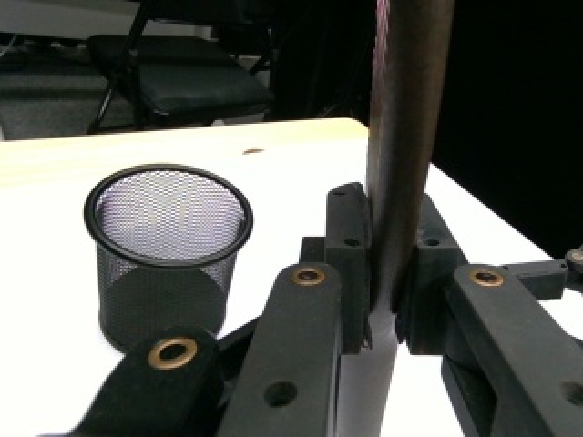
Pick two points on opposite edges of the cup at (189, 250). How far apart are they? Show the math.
True size ≈ 8.1 cm
Edge pixels: (96, 264), (242, 243)
Apparent size = sqrt((242 - 96)^2 + (264 - 243)^2) = 148 px
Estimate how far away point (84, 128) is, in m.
1.39
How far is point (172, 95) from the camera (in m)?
0.94
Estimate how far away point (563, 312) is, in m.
0.43
